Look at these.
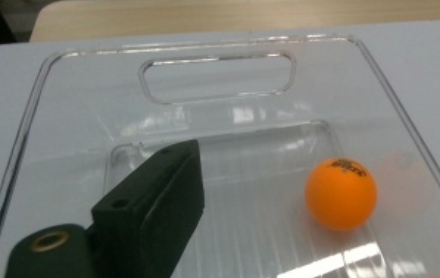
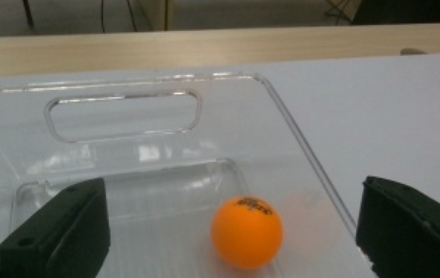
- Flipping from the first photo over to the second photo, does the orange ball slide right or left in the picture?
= left
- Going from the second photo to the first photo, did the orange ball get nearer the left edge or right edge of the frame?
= right edge
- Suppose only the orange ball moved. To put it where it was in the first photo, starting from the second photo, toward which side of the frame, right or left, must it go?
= right
